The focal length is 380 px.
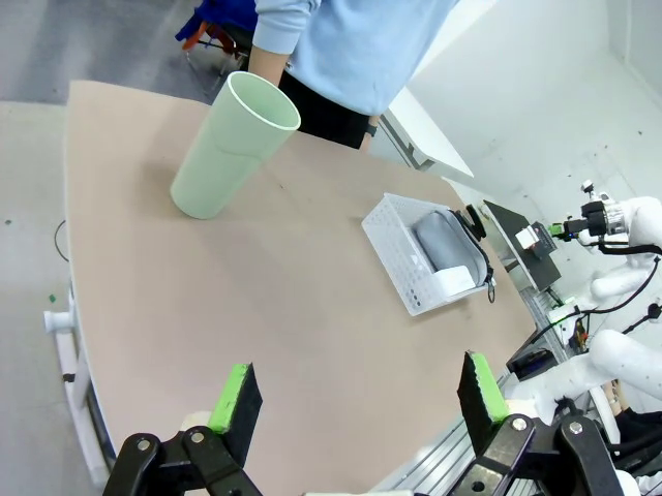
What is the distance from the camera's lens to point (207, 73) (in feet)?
7.24

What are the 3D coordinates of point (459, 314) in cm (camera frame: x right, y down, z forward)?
(26.0, 12.4, 72.5)

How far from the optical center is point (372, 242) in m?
0.65

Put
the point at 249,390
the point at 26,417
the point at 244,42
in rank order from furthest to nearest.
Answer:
the point at 244,42
the point at 26,417
the point at 249,390

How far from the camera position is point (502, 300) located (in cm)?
94.5

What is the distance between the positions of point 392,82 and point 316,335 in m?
0.62

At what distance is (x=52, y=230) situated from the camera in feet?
3.41

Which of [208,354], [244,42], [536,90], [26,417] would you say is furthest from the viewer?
[536,90]

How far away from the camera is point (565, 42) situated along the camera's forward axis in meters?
2.33

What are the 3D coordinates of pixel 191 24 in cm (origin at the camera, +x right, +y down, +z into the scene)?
(-86.7, -142.4, 190.8)

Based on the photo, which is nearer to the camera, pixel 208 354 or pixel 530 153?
pixel 208 354

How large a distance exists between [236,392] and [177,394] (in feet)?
0.71

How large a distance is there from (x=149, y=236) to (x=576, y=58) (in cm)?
371.7

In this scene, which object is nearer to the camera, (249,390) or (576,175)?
(249,390)

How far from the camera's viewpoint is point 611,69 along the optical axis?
265.1 cm

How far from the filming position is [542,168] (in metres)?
3.15

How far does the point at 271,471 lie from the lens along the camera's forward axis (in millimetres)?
305

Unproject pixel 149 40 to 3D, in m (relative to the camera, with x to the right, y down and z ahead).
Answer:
(-1.209, -1.414, 1.998)

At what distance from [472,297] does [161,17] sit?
290.5 centimetres

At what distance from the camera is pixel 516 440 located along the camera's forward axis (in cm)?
8.8

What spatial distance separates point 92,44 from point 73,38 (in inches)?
5.24

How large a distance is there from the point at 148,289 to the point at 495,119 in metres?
3.43

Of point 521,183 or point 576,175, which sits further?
point 521,183
